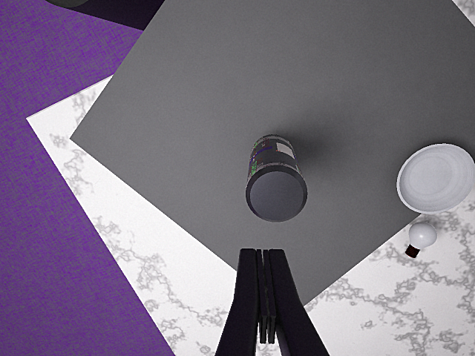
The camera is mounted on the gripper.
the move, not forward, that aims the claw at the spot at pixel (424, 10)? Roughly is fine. You point straight at the spot at pixel (424, 10) after moving 182 mm right and 126 mm up.
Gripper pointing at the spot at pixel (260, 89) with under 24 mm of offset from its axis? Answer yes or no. no
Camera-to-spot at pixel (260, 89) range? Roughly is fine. The picture puts the spot at pixel (260, 89) at a depth of 370 mm.
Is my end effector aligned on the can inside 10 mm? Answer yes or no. no
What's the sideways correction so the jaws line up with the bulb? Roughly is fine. The horizontal offset in the image from the tool tip to the bulb is 210 mm right.
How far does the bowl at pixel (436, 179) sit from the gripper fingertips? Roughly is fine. The separation between the fingertips and the bowl measures 342 mm.
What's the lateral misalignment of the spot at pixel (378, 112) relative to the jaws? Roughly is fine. The sideways correction needed to align the end effector with the spot at pixel (378, 112) is 149 mm right.
